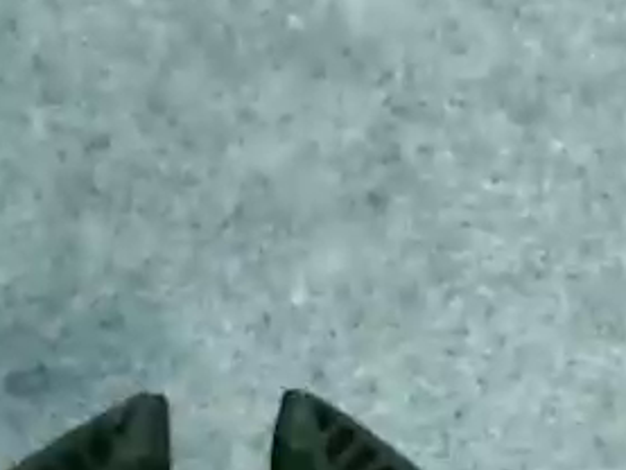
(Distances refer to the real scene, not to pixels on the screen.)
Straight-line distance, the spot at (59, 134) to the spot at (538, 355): 8.9 cm.
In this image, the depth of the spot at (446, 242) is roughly 17.6 cm.
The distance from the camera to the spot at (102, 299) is 15.4 cm.
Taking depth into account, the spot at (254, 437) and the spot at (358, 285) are 3.0 cm apart.
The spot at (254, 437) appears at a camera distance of 16.0 cm.
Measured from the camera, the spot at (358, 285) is 16.9 cm away.
